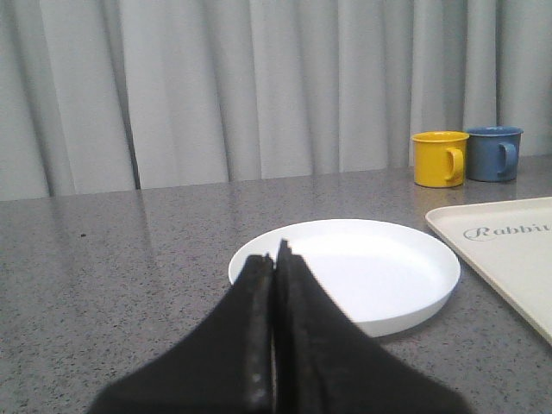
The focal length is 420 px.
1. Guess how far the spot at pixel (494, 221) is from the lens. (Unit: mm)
approximately 450 mm
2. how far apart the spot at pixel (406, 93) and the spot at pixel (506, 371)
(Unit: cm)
approximately 54.4 cm
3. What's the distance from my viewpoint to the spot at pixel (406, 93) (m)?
approximately 0.710 m
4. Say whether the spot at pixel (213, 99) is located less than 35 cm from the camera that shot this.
nope
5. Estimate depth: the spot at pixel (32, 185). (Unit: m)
approximately 0.727 m
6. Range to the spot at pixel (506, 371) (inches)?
approximately 9.5 in
